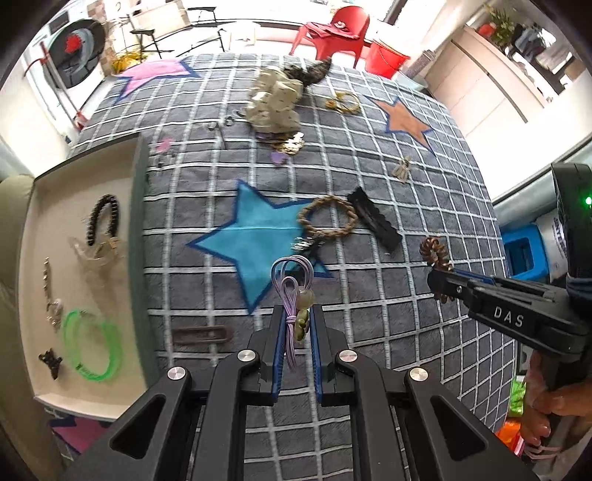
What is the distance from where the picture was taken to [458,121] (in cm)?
118.4

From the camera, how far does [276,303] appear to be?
20.4 centimetres

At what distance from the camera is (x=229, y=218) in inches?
8.54

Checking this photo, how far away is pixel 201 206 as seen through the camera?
0.214 meters

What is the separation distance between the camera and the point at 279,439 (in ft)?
0.544

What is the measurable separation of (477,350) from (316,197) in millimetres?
319

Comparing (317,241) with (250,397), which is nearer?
(250,397)

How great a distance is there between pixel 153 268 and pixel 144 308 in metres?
0.039

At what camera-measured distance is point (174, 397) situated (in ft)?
0.163

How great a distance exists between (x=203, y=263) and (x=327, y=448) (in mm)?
227

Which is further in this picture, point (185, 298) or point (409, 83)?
point (409, 83)

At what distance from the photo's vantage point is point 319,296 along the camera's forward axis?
21.3cm

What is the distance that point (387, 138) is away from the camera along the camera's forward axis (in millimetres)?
303

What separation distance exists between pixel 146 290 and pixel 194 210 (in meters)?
0.092

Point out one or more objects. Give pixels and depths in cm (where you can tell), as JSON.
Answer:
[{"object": "brown spiral coil hair tie", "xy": [435, 252]}, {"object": "black hair clip", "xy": [376, 218], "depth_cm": 24.7}, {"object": "black beaded bracelet", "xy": [105, 218]}]

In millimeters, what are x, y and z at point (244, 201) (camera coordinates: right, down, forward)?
(-55, -52, 224)

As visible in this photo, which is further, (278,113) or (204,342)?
(278,113)

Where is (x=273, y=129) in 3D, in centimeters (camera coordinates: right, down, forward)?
(-3.0, -14.9, 24.7)
